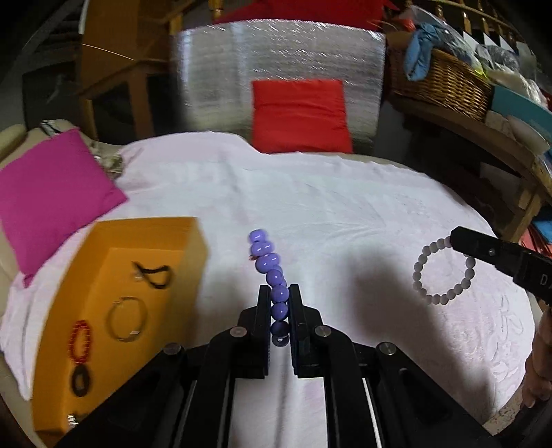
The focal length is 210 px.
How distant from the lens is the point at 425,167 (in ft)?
2.85

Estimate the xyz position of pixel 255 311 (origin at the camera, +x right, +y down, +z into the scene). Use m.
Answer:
(-0.010, 0.036, 0.098)

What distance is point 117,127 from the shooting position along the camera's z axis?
691 millimetres

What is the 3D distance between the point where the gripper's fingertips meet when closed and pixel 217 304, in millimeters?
133

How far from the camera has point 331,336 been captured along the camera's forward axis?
7.5 centimetres

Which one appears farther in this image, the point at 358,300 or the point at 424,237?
the point at 424,237

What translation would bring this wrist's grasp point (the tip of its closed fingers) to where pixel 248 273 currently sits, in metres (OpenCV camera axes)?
(-0.035, 0.013, 0.140)

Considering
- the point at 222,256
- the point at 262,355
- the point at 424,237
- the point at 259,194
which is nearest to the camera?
the point at 262,355

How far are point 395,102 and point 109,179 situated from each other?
1.18m

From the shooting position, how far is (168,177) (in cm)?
52.7

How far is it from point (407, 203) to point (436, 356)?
33.8cm

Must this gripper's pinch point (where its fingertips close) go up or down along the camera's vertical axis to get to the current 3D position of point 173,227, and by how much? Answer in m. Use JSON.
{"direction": "up", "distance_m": 0.046}

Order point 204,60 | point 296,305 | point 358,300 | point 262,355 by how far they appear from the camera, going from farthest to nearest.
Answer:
point 204,60 > point 358,300 > point 296,305 > point 262,355

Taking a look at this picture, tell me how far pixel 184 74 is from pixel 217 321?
3.534 ft

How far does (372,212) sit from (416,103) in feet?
2.07

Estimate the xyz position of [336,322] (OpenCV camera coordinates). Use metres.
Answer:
(0.067, 0.094, 0.212)

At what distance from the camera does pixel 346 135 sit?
76.6cm

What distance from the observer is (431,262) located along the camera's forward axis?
0.27 m

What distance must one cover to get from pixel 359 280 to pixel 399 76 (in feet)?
2.64

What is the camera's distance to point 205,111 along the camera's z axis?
2.866 ft

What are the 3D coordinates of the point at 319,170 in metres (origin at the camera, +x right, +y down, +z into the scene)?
(0.113, -0.168, 0.518)

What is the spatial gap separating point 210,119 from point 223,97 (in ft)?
0.42

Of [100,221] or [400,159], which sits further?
[400,159]

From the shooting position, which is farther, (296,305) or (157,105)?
(157,105)

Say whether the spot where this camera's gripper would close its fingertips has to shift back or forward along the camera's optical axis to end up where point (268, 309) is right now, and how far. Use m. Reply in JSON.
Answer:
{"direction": "back", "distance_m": 0.033}

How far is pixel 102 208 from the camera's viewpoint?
15.89 inches

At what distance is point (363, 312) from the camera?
21.9 cm
